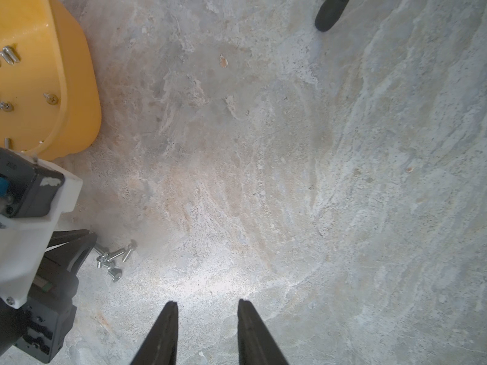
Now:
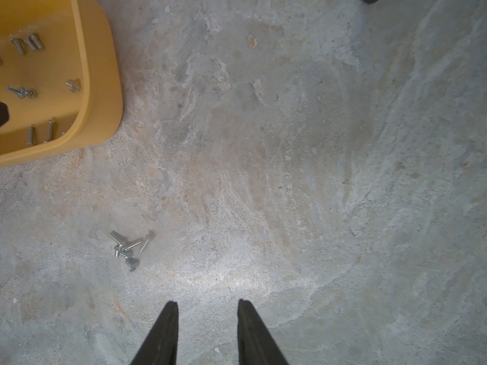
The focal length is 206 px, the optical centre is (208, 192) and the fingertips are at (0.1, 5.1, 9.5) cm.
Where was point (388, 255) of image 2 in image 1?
[352, 252]
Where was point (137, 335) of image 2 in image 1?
[122, 346]
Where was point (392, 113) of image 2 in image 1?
[347, 125]
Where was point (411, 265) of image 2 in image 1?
[371, 260]
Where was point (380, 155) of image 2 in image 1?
[339, 163]
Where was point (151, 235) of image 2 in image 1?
[134, 245]
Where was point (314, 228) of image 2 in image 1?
[287, 231]
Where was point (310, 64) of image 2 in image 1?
[275, 83]
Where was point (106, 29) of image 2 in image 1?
[84, 45]
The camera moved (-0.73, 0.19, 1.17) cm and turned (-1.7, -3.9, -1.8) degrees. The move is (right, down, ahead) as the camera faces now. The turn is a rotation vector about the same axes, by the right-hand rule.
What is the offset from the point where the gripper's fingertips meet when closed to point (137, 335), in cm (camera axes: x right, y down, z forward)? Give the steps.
Match in image 1: (122, 346)
Lens distortion: small
Corrected for the turn = (122, 346) rotated by (1.7, 3.9, 1.8) degrees = (135, 330)
Shift in y = 330 - 335 = -5 px, too small to triangulate
Depth: about 26.3 cm
Right of the camera: about -9.0 cm
Down from the camera: about 17.0 cm
Offset = (right, down, depth) - fingertips = (-9.0, 17.0, 26.3) - (0.1, 5.1, 9.5) = (-9.1, 11.9, 16.8) cm
Between the fingers? no
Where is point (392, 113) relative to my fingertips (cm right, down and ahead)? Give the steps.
Match in image 1: (347, 125)
Lens distortion: small
Corrected for the turn = (347, 125) rotated by (1.7, 3.9, 1.8) degrees = (372, 119)
Shift in x = 372 - 392 = -20 px
Pixels from centre = 372 - 208 = 164 px
Depth = (focal length * move right - pixels from centre * move ahead) / shift = (206 * (-0.73) - 164 * 1.17) / (-20) = (-150.38 - 191.88) / (-20) = -342.26 / (-20) = 17.1 cm
Right of the camera: about 15.3 cm
Down from the camera: about -6.2 cm
Offset = (right, down, depth) - fingertips = (15.3, -6.2, 17.1) - (0.1, 5.1, 9.5) = (15.2, -11.3, 7.6) cm
Between the fingers? no
